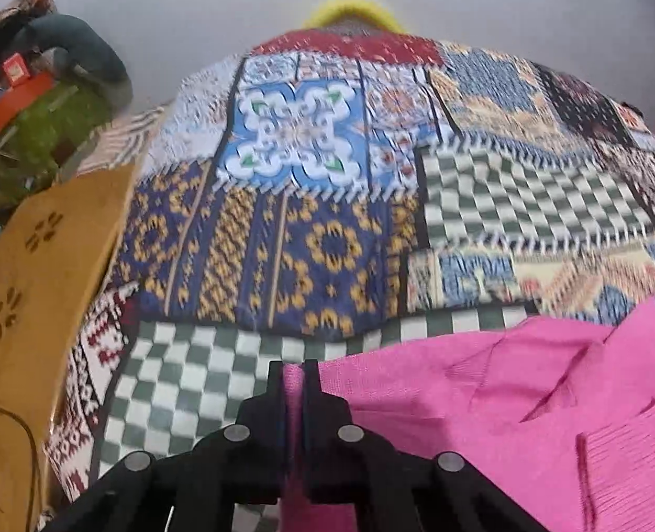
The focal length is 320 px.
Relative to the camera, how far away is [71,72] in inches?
28.69

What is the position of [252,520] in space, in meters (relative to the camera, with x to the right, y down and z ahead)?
(-0.035, 0.127, 0.121)

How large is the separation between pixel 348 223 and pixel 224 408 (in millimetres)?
163

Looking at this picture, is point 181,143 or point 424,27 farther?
point 424,27

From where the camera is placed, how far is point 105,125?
565mm

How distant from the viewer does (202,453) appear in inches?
2.60

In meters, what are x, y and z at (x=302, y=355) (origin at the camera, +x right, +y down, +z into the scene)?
(-0.015, 0.057, 0.201)

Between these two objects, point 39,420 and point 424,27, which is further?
point 424,27

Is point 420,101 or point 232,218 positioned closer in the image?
point 232,218

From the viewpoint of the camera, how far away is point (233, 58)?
1.099ft

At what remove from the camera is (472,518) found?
50mm

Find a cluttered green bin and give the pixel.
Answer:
[32, 146]

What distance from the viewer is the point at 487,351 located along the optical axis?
13.5 cm

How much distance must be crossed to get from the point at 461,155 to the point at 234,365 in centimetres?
23.8

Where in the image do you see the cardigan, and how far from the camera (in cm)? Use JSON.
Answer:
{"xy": [503, 403], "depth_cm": 12.7}

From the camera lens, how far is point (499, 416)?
124 mm

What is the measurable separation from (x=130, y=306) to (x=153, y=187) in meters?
0.126

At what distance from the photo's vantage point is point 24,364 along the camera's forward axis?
0.200 meters

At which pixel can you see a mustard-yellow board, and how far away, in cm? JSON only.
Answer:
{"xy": [27, 329], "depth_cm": 22.4}

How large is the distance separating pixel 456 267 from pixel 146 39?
1.290 metres
